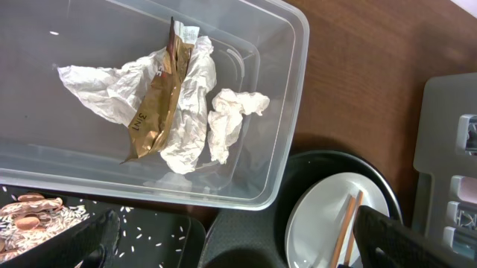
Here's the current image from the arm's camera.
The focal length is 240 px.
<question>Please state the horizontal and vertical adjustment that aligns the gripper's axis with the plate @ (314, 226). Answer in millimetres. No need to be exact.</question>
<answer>Right 111 mm / down 206 mm.</answer>
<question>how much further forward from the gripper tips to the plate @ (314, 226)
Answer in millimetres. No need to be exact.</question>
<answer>Approximately 189 mm.</answer>
